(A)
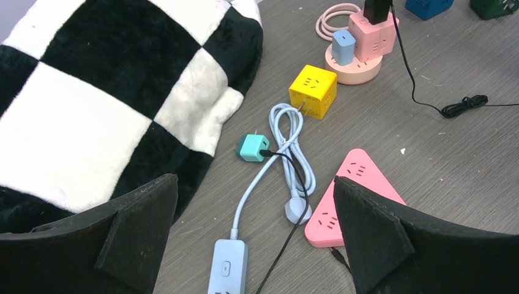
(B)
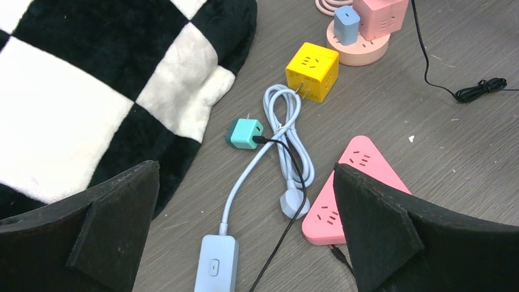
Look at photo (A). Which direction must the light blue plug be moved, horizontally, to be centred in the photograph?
Left.
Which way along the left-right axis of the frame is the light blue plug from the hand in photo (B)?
Right.
